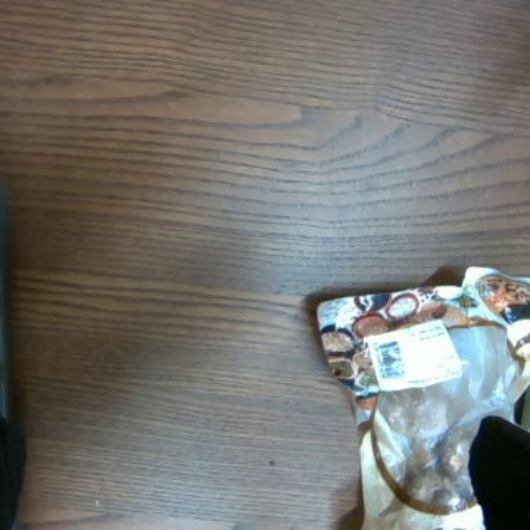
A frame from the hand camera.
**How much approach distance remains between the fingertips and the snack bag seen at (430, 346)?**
Close to 0.166 m.

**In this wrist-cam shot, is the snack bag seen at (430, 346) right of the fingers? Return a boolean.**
True

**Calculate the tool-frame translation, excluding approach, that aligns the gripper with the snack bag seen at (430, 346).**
Shift 0.112 m to the right and 0.097 m down.

